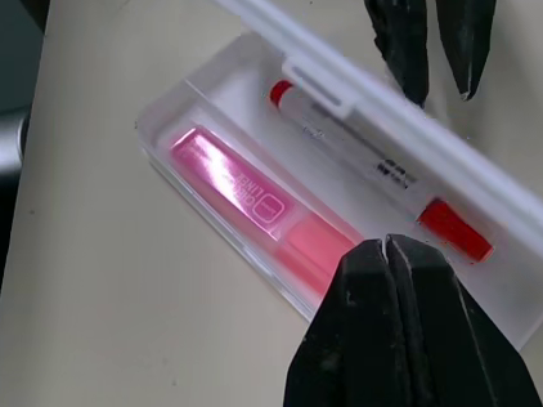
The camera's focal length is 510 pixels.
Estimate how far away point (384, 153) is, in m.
0.230
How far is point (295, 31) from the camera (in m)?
0.158
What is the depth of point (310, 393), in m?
0.060
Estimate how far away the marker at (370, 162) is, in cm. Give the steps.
True size ≈ 13.0 cm
Edges: (274, 85), (488, 256)
Size in pixels = √((488 − 274)² + (256 − 85)²) = 274 px
Depth = focal length × true size ÷ size in pixels = 510 × 13.0 ÷ 274 = 24.2 cm
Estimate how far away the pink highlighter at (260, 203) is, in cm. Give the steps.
True size ≈ 2.6 cm
Edges: (239, 231), (275, 184)
Size in pixels = √((275 − 239)² + (231 − 184)²) = 59 px
Depth = focal length × true size ÷ size in pixels = 510 × 2.6 ÷ 59 = 22.5 cm
